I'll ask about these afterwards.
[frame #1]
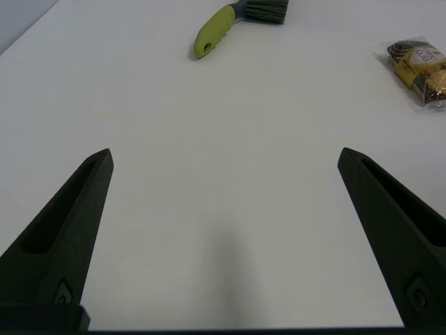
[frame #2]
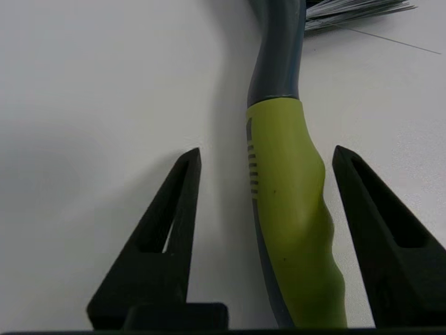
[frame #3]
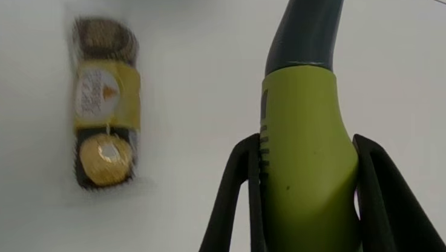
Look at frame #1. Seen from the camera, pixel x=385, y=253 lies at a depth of 9 cm.
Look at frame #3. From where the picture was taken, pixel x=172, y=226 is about 28 cm away.
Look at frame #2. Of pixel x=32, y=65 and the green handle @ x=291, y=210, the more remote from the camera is pixel x=32, y=65.
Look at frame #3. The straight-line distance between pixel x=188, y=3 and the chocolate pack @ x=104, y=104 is 12 cm.
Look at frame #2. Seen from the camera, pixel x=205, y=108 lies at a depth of 14 cm.
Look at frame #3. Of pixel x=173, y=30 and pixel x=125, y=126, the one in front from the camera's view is pixel x=125, y=126.
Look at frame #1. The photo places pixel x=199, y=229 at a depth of 22 cm.
